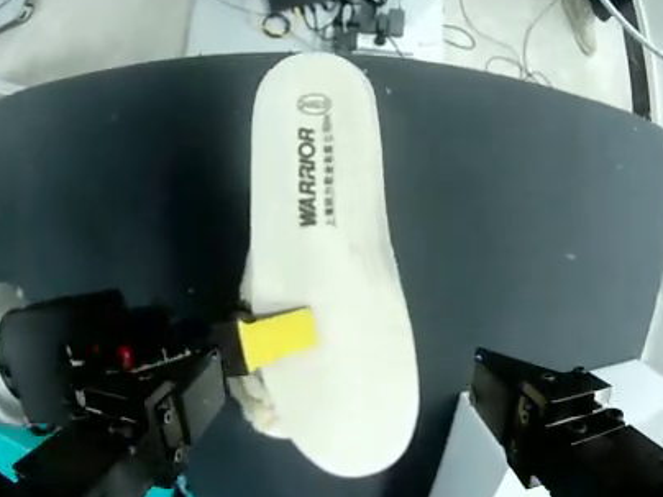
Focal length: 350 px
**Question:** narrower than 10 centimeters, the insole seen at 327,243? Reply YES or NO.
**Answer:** YES

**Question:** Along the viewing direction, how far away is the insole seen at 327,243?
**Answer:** 173 millimeters

